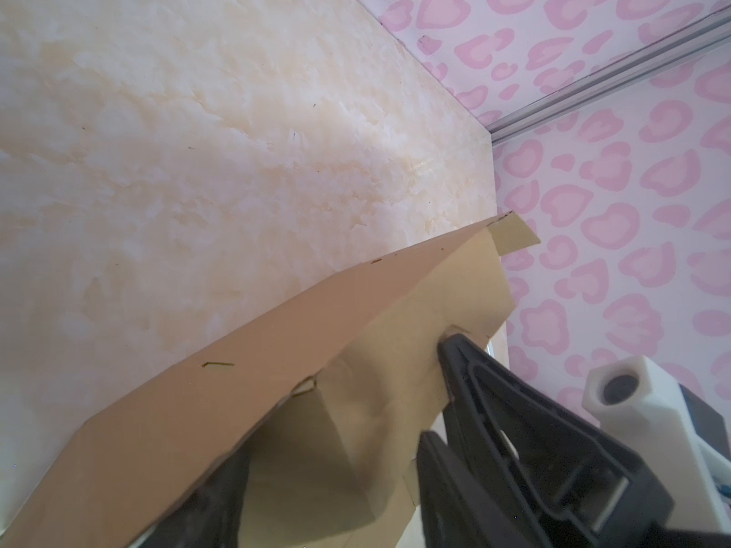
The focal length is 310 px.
Aligning the claw with the cardboard at (332,362) in the gripper's own frame takes 0.1 cm to the right and 2.1 cm up.
From where the picture was taken, the cardboard at (332,362) is about 9.6 cm away.
